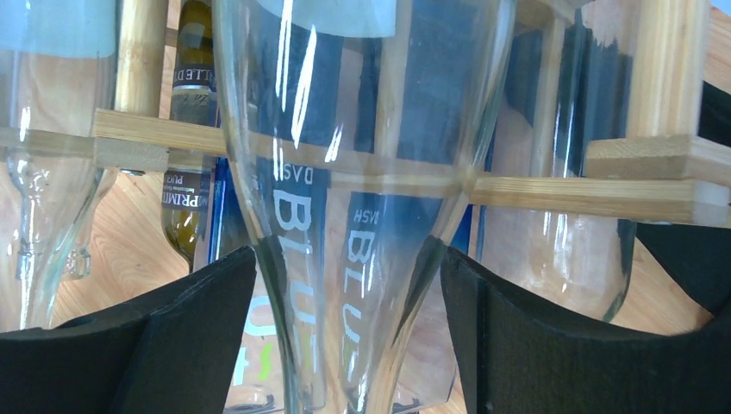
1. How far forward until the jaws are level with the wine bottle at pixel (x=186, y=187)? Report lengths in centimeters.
approximately 8.8 centimeters
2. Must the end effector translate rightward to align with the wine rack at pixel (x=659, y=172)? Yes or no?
yes
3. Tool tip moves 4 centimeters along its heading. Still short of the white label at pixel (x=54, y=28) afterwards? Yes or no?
yes
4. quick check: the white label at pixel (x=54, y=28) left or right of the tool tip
left
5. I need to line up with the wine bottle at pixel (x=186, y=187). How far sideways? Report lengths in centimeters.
11.3 centimeters to the left
